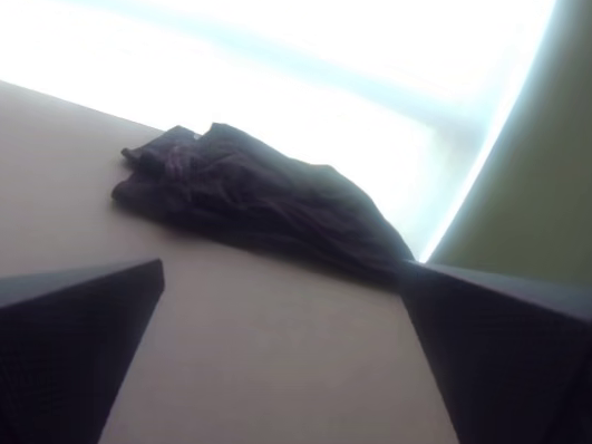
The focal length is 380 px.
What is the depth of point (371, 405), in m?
0.228
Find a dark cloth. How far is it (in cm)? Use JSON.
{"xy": [267, 194], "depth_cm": 41.0}
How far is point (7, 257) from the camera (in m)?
0.218
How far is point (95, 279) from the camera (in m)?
0.069
